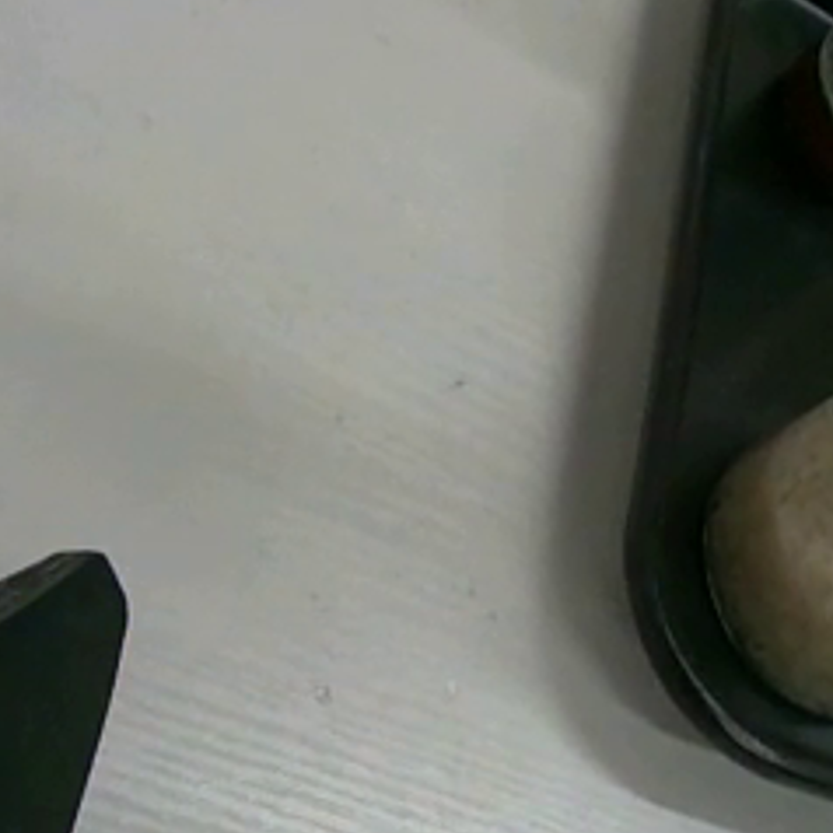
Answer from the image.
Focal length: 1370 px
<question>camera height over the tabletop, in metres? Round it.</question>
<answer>It's 0.22 m up.</answer>
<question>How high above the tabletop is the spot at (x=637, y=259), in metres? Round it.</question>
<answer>Its height is 0.00 m.</answer>
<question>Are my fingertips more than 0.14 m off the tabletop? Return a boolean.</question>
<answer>false</answer>
